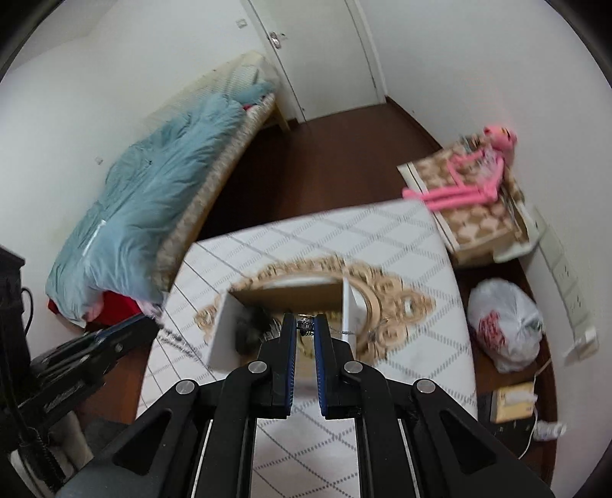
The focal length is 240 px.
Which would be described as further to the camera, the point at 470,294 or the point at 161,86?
the point at 161,86

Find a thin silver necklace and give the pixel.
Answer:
[305,326]

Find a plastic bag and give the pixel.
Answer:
(504, 325)

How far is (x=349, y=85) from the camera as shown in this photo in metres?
1.778

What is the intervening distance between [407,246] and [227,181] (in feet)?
5.804

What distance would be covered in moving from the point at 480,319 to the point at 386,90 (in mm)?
2236

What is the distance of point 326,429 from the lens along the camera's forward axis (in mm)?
233

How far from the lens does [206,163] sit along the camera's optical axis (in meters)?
0.851

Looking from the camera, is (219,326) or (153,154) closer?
(219,326)

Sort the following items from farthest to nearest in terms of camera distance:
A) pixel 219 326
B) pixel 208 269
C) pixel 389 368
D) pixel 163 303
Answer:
pixel 163 303 → pixel 208 269 → pixel 219 326 → pixel 389 368

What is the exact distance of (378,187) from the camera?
115.7cm

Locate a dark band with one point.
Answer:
(249, 325)

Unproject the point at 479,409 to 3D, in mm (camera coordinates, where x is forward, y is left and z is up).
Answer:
(421, -493, -419)

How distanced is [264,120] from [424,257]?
1.638m

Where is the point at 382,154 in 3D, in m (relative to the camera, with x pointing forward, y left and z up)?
(1.335, -0.496, 0.673)

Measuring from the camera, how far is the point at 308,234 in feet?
1.463

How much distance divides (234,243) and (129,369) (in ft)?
3.805

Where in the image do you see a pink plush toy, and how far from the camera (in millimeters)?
(470, 187), 615 millimeters

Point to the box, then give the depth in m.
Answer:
[222, 325], 0.307 m

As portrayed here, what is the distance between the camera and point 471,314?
543mm

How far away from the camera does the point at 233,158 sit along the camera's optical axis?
1.035 m

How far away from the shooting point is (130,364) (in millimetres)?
984
